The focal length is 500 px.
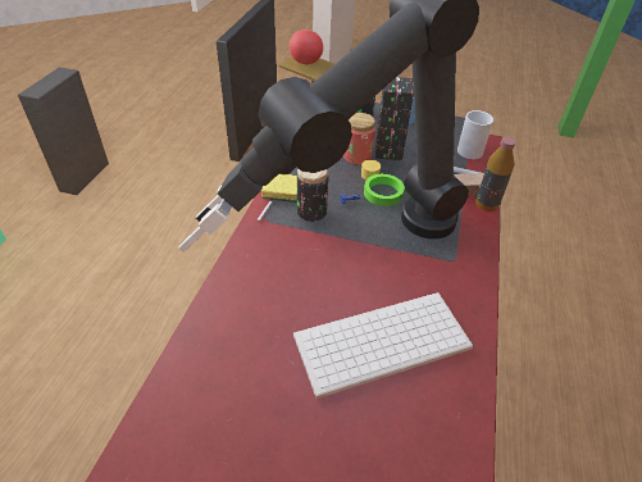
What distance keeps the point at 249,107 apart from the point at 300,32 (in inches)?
57.30

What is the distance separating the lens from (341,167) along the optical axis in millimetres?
1289

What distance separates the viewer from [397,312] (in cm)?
94.5

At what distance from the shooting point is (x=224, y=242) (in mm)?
2156

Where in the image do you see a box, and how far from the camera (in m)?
(394, 118), 1.230 m

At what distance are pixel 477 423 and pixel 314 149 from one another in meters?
0.517

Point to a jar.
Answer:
(360, 139)

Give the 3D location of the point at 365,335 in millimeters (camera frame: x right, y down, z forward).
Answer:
(82, 172, 910)

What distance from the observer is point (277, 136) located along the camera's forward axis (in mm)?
678

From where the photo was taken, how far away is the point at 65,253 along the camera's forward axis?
2.089 meters

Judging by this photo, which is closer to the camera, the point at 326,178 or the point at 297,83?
the point at 297,83

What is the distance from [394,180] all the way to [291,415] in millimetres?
638

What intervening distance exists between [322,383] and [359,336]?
116 mm

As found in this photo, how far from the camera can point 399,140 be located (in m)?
1.273

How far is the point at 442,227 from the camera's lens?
1.087 metres

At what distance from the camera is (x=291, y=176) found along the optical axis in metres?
1.214

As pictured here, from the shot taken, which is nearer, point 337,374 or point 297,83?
point 297,83

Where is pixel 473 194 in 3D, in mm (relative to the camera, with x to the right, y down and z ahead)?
(378, -116, 1216)

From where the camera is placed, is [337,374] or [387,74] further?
[337,374]
